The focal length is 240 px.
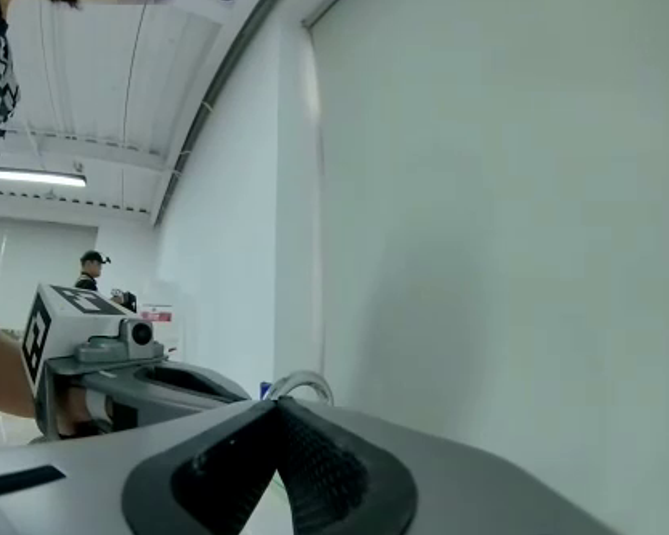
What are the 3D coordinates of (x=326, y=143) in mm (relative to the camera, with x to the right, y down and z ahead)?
(-15, -411, 770)

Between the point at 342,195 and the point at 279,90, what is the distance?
46.0cm

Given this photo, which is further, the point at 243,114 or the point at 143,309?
the point at 143,309

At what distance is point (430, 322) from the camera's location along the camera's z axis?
1.566 ft

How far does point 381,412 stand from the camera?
51.0 cm

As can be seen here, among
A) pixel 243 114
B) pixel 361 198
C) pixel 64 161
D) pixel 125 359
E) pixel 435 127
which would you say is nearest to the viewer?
pixel 125 359

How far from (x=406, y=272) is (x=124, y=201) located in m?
4.28

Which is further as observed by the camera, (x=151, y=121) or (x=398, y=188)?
(x=151, y=121)

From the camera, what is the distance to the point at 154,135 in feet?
6.01

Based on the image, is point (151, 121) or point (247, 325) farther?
point (151, 121)

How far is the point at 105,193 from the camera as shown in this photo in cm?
253.5

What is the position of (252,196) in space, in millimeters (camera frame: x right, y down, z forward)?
(-266, -240, 761)

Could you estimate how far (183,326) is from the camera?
1237 mm

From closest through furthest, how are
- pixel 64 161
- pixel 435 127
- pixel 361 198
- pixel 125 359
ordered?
1. pixel 125 359
2. pixel 435 127
3. pixel 361 198
4. pixel 64 161

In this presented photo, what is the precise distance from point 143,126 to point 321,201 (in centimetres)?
225.2

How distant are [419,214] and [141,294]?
1.44 metres

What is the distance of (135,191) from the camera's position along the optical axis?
8.830 feet

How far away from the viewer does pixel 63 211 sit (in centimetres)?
235.6

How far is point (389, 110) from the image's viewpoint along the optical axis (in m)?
0.60

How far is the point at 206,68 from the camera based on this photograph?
117.6 cm

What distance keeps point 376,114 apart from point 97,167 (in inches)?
132.12

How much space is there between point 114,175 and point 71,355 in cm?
359.1

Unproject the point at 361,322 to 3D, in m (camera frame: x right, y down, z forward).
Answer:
(0.069, 0.133, 0.594)
